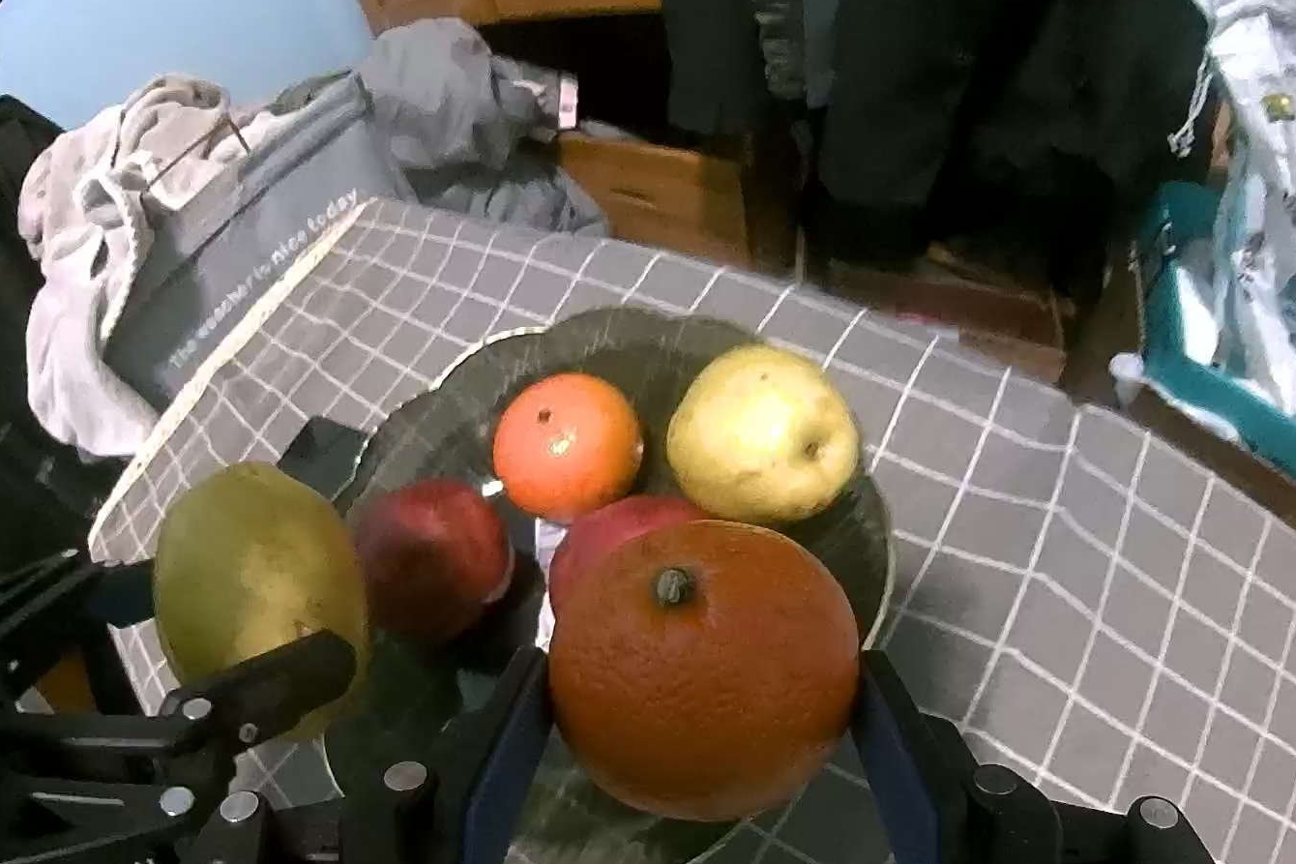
### Using a camera frame where z increases straight out from the lens, is the z value of the yellow pear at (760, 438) smaller than that of the big orange at (706, 652)?
A: yes
B: no
B

### If the picture were flipped upside down, would the smaller orange at (567, 442) be above the big orange at (706, 652)?
A: yes
B: no
B

### With y growing downward, would a filter keeping objects whose y is greater than the y of the yellow pear keep the big orange at (706, 652)?
A: no
B: yes
B

